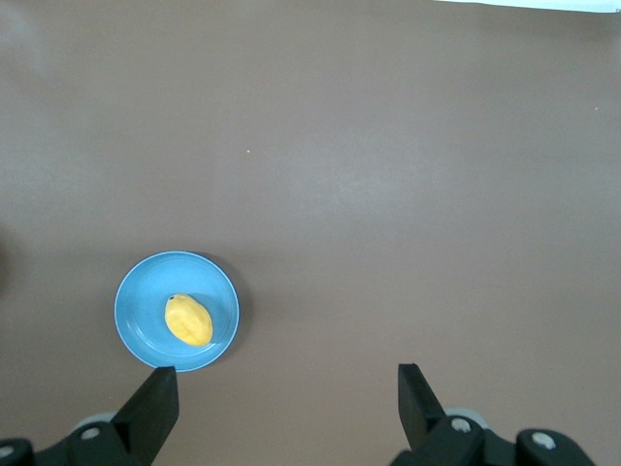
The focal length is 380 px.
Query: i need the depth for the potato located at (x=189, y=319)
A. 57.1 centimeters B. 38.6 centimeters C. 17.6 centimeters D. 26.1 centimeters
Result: A. 57.1 centimeters
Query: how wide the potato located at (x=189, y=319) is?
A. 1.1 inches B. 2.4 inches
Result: B. 2.4 inches
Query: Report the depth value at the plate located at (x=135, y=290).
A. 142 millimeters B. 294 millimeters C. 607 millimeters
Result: C. 607 millimeters
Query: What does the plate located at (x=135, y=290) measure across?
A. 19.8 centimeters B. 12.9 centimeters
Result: A. 19.8 centimeters
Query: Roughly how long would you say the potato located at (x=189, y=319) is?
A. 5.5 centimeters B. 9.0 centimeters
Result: B. 9.0 centimeters
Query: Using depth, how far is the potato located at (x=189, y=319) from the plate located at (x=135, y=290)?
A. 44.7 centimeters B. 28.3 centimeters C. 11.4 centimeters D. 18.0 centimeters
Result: C. 11.4 centimeters
